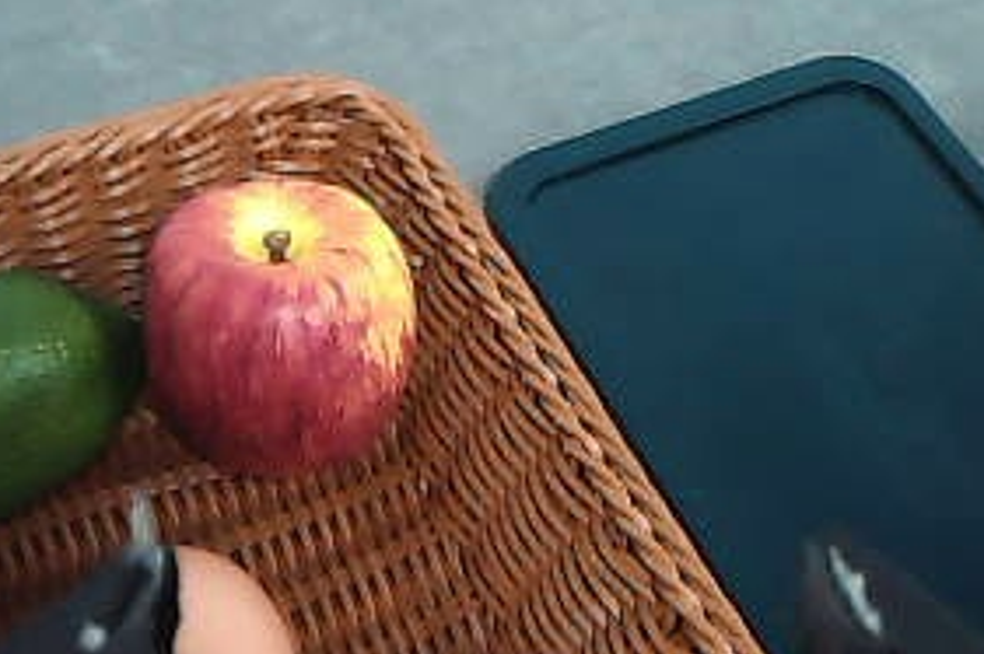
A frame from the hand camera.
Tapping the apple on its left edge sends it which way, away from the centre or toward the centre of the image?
toward the centre
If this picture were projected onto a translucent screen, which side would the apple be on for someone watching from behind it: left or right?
right
